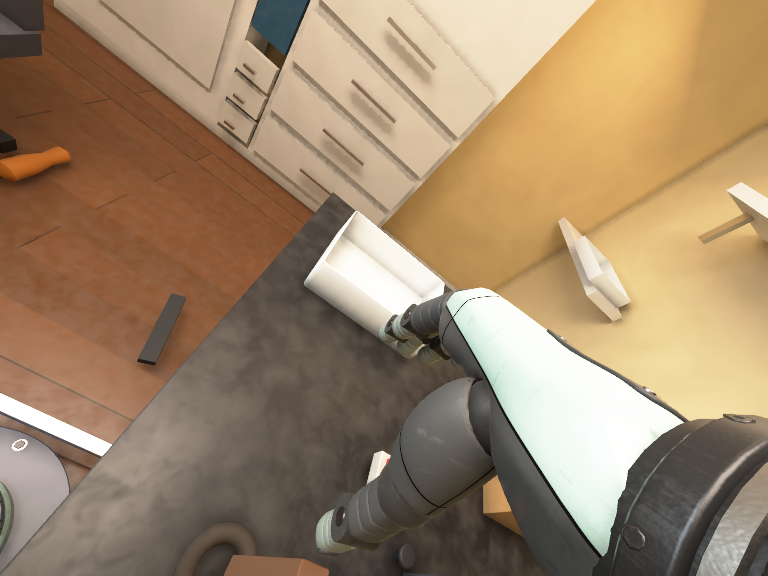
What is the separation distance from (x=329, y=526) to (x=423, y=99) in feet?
5.436

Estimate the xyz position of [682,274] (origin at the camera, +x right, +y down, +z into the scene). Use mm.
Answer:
(1269, -57, 1331)

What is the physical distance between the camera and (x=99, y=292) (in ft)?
3.539

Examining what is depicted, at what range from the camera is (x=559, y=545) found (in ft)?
0.201

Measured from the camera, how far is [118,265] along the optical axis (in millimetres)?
1158

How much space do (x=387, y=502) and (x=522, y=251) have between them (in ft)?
7.414

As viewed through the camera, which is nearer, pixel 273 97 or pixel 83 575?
pixel 83 575

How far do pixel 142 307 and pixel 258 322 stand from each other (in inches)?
34.61

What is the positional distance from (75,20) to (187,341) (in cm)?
185.0

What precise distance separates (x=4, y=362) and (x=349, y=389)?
1015mm

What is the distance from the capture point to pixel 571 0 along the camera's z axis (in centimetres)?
116.5

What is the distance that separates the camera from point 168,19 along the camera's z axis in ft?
4.901

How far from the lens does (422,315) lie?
0.164m

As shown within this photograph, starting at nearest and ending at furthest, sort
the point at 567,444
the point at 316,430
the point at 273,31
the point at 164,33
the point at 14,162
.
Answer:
1. the point at 567,444
2. the point at 316,430
3. the point at 14,162
4. the point at 273,31
5. the point at 164,33

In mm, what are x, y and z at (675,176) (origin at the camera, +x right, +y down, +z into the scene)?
(1544, -591, 1658)

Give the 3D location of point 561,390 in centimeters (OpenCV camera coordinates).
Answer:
(4.1, 2.4, 7.3)

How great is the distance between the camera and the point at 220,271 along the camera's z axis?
139.6cm

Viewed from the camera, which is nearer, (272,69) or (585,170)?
(272,69)

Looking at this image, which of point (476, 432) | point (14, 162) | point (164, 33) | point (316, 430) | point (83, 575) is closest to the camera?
point (476, 432)

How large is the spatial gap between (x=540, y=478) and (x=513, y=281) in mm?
2390

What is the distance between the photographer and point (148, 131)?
1.550 meters

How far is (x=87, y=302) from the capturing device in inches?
41.09

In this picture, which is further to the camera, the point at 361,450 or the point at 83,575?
the point at 361,450
